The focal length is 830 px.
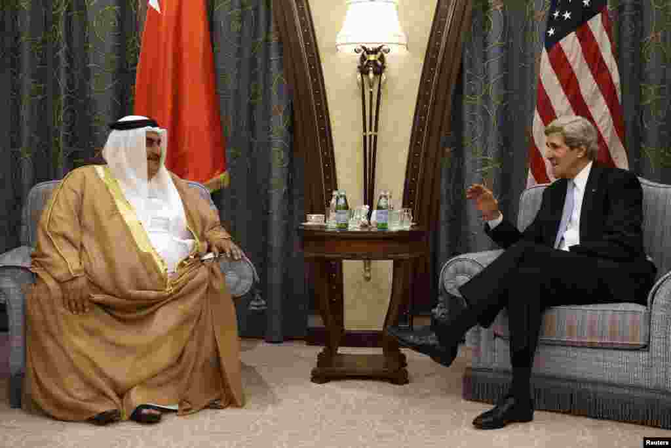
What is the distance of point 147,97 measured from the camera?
461cm

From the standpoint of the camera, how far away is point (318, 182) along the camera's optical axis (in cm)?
466

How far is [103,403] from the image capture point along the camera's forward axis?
3.34m

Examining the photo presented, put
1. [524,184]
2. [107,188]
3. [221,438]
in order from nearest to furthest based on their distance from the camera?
[221,438]
[107,188]
[524,184]

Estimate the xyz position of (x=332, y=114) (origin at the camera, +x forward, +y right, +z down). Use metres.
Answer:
(4.74, -0.02, -0.63)

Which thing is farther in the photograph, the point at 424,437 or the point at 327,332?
the point at 327,332

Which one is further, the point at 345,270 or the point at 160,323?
the point at 345,270

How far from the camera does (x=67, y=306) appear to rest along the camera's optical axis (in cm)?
341

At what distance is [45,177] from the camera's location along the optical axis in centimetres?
491

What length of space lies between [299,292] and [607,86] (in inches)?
80.9

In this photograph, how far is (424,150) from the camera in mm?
4629

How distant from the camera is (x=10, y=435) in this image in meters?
3.12

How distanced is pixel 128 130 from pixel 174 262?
0.64m

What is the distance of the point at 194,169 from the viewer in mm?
4617

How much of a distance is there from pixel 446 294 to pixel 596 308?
0.66 m

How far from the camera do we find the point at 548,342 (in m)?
3.48

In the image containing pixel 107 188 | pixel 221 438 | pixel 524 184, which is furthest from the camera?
pixel 524 184

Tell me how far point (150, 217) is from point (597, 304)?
2.00 m

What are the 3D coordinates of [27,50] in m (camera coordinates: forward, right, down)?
(4.78, -1.77, -1.00)

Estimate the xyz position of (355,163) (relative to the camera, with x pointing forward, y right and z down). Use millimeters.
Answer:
(4758, 115, -346)

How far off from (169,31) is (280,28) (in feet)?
2.01

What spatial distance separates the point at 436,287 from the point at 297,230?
3.75 feet

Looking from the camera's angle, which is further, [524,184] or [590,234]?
[524,184]
